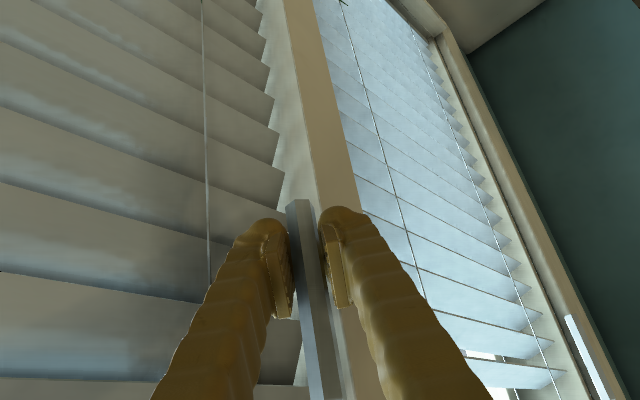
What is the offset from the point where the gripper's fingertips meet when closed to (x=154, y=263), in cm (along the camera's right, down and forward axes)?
(-7.9, 0.5, 0.1)

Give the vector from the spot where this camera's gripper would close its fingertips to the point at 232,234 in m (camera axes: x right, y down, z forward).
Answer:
(-0.049, -0.005, 0.057)

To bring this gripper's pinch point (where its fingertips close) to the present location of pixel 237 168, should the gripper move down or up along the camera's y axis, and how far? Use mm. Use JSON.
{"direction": "up", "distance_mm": 49}

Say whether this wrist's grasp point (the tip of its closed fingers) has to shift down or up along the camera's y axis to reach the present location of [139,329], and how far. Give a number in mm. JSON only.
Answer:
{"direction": "down", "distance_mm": 32}

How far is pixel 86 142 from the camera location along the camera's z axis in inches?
8.97

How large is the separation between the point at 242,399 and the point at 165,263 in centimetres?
12.7

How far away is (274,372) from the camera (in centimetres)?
26.5

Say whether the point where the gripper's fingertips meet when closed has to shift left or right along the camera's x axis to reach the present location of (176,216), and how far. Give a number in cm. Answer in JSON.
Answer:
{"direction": "left", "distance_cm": 7.6}

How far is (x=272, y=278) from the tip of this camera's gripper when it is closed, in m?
0.038

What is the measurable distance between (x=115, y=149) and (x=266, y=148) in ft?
0.407

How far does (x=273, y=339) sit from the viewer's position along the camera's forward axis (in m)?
0.265

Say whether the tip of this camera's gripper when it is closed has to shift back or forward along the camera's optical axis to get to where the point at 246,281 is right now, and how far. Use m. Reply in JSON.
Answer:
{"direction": "back", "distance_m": 0.060}

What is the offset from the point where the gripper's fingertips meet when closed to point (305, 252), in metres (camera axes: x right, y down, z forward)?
(0.000, -0.002, -0.011)

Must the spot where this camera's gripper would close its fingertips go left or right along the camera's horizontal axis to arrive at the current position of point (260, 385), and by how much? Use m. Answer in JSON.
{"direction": "left", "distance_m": 0.024}

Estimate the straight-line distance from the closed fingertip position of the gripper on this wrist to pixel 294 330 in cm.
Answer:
6.9

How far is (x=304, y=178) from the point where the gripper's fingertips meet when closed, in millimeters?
111

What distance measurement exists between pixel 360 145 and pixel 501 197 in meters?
0.351

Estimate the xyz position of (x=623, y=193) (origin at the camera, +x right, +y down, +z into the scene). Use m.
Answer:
(0.556, -0.012, 0.828)

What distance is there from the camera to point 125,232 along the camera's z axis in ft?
0.732

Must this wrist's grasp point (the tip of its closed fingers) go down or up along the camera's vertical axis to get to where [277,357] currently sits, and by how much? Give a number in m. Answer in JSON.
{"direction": "down", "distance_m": 0.066}
